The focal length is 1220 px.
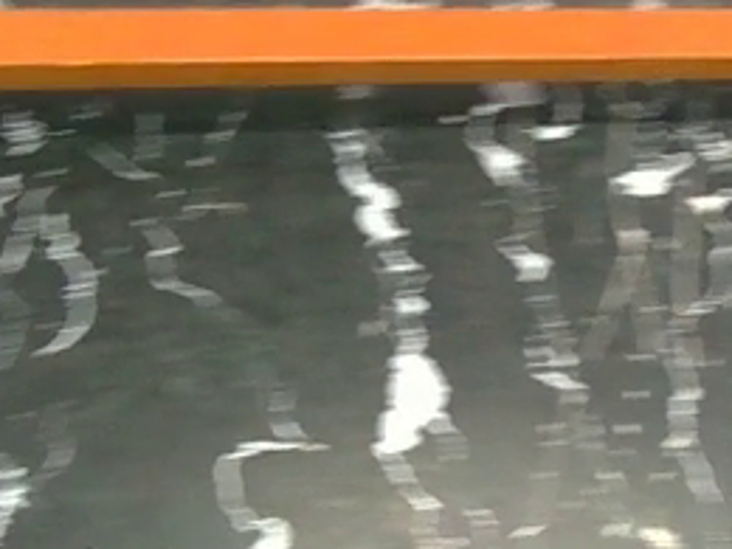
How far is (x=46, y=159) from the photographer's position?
1.071 ft

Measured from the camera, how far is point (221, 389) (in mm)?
292

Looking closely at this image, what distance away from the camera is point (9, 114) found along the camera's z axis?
1.098ft

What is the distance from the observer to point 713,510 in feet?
0.931

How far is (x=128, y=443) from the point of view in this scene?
0.926 ft

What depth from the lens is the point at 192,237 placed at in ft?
1.039

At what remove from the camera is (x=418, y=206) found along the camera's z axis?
32.9cm

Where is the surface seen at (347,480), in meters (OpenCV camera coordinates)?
(-0.004, 0.048, 0.281)

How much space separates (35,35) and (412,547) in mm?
157

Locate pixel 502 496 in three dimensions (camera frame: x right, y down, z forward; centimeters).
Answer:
(3.3, 5.2, 28.2)

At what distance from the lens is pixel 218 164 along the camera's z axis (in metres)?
0.331

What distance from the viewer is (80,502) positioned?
273 millimetres

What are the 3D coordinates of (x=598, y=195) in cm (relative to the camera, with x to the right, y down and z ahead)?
(6.5, -2.1, 33.7)
